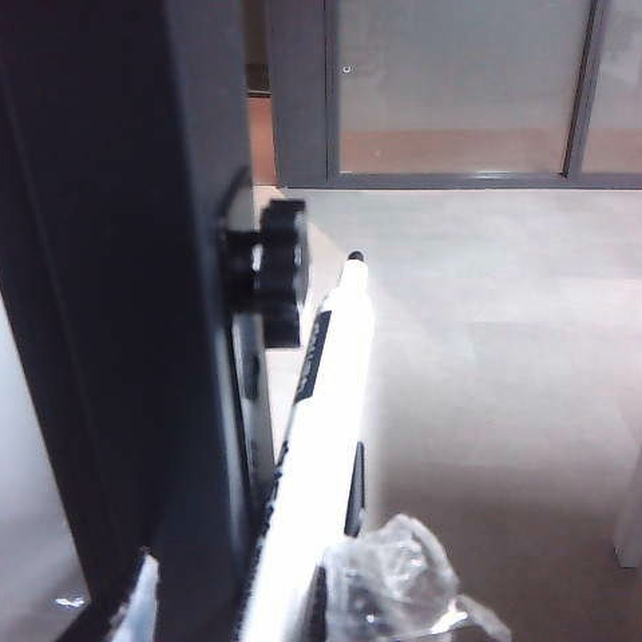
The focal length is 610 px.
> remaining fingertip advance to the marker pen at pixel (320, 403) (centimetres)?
4.3 cm in the pointing direction.
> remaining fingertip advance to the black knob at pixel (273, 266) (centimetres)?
1.5 cm in the pointing direction.
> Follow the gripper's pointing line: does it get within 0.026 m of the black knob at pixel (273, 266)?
no
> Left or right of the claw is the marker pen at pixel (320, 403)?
Right, judging by the image.
